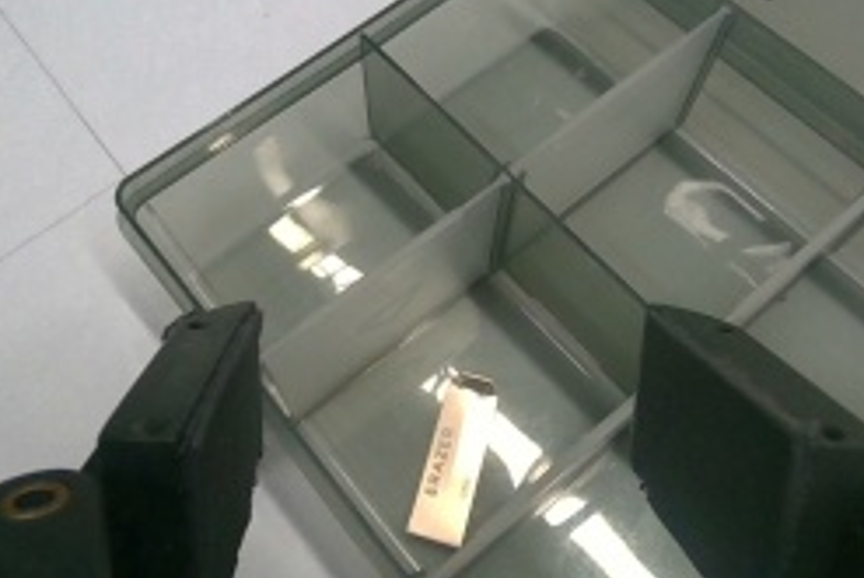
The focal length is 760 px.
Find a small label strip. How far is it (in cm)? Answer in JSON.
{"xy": [449, 464], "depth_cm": 16.7}
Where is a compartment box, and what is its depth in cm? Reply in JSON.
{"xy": [620, 236], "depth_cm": 18.8}
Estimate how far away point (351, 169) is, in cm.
19.8
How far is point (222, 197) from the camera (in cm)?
17.5
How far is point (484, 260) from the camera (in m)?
0.175
